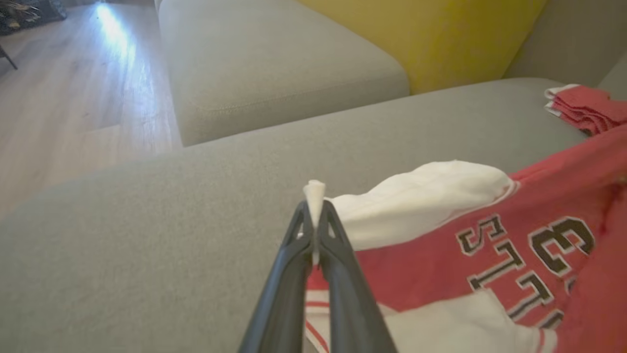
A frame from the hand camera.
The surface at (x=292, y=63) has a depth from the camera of 52.9 cm.
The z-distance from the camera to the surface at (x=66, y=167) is 79.7 cm.
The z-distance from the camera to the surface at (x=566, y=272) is 20.0 cm.
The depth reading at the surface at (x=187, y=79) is 51.1 cm.
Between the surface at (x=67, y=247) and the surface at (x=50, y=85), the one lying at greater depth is the surface at (x=50, y=85).
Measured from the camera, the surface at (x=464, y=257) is 20.9 cm away.
